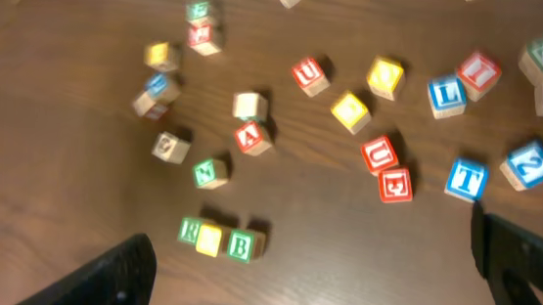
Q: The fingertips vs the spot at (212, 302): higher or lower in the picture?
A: higher
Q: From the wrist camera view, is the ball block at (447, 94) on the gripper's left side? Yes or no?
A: no
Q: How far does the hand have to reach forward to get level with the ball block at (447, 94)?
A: 236 mm
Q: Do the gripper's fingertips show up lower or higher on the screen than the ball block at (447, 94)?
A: lower
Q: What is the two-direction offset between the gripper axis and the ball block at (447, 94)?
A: right 143 mm, then down 26 mm
